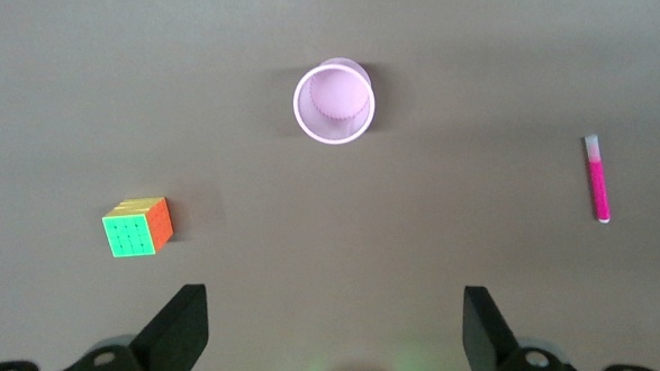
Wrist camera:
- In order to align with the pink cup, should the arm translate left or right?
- Hmm, left.
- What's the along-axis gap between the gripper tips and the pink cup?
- The pink cup is 16.4 inches ahead.
